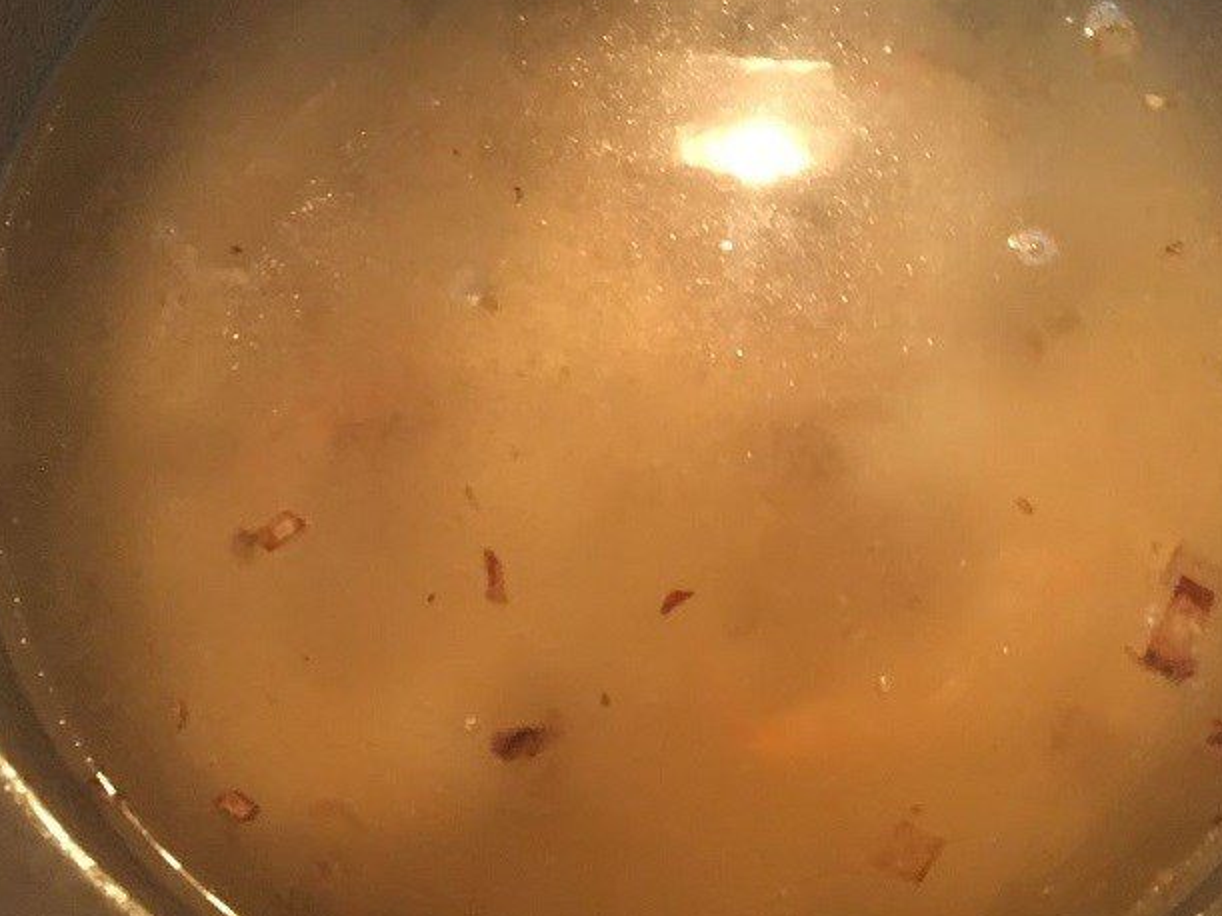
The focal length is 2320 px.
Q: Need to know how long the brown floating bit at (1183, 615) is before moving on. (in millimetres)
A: About 15 millimetres.
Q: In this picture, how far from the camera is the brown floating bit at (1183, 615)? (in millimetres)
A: Its depth is about 283 millimetres.
